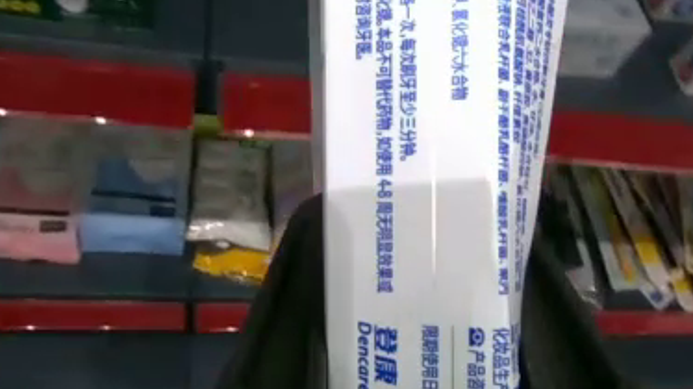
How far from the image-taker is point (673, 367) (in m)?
1.229

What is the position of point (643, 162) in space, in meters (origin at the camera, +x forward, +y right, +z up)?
(0.475, 0.228, 0.024)

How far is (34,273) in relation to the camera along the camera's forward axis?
689 millimetres

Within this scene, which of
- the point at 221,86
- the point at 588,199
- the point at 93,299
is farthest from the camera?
the point at 588,199

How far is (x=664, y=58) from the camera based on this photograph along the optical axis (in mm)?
489

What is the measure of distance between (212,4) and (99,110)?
0.098 m

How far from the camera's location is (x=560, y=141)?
0.449 m

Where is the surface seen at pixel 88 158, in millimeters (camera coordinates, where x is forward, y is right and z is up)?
(739, -313, 42)

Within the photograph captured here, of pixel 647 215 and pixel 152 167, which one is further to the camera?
pixel 647 215

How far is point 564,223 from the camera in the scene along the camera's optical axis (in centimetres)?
85.8

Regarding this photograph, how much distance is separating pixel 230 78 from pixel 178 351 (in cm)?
79.2

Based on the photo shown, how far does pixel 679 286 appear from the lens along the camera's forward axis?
0.872 m

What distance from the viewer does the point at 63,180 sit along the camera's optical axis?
28.20 inches

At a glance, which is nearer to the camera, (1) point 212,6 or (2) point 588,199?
(1) point 212,6

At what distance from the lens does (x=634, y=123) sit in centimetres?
45.2

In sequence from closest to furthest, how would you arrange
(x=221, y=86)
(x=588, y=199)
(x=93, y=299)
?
1. (x=221, y=86)
2. (x=93, y=299)
3. (x=588, y=199)

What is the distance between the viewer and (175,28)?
1.244 feet

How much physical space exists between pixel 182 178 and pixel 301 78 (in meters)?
0.410

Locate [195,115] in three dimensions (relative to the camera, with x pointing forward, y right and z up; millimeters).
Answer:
(387, -96, 48)

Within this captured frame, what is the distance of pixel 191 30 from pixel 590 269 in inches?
26.03

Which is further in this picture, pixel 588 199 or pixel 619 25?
pixel 588 199

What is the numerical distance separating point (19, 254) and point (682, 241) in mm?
886

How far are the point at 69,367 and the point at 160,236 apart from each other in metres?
0.452
